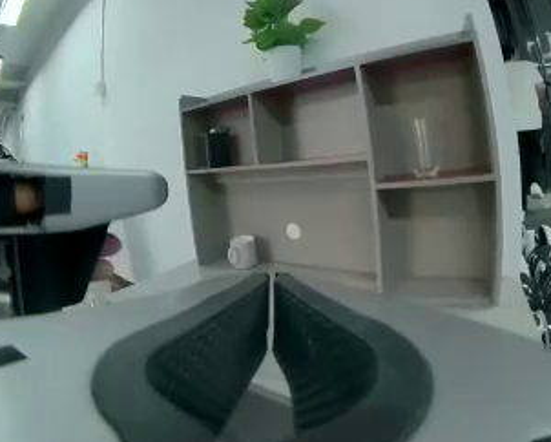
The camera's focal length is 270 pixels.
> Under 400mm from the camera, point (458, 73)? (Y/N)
N
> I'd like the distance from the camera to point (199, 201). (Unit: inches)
37.3in
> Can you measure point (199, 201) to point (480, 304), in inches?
33.5in
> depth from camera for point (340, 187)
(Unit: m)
0.749m
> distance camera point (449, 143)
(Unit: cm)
56.8cm
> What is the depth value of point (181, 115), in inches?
33.4in
